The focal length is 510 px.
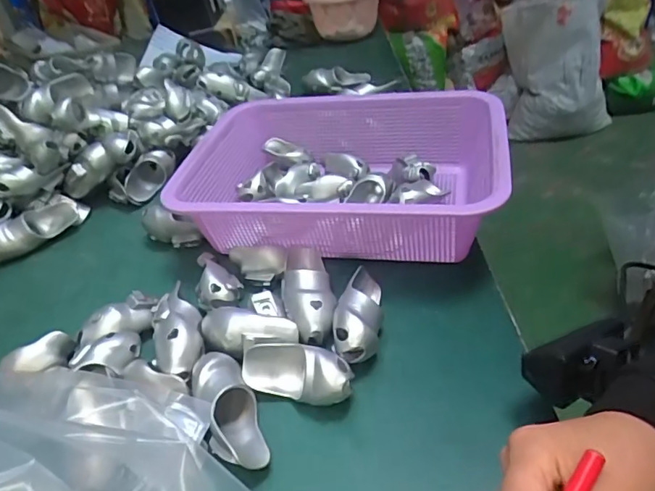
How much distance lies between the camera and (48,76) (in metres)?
0.587

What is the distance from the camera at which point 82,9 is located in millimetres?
1978

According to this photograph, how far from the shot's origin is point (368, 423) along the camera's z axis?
34.7 centimetres

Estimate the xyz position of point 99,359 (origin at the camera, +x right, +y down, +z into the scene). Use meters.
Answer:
(-0.164, 0.082, 0.367)

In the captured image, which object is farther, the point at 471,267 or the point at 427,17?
the point at 427,17

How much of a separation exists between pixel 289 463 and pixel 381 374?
3.57 inches

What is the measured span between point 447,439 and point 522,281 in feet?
4.130

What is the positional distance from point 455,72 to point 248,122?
1910 millimetres

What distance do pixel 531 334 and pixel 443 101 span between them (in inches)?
41.43

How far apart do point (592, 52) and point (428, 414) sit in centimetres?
191.8

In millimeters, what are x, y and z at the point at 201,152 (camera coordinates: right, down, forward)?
(-131, -97, 532)

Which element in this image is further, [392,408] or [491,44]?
[491,44]

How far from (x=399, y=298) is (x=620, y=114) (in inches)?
82.05

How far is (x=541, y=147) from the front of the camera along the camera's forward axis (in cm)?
203.2

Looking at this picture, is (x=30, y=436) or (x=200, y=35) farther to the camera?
(x=200, y=35)

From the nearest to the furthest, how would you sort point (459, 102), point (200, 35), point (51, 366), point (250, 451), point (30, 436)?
1. point (30, 436)
2. point (250, 451)
3. point (51, 366)
4. point (459, 102)
5. point (200, 35)

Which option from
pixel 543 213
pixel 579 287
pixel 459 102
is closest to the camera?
pixel 459 102

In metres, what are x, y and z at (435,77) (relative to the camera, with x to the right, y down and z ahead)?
(0.471, -0.730, 2.219)

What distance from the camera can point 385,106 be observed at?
55.9 cm

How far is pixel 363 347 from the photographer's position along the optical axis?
359mm

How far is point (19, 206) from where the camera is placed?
560mm

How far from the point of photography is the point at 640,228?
3.890 feet

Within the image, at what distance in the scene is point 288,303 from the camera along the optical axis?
0.401m
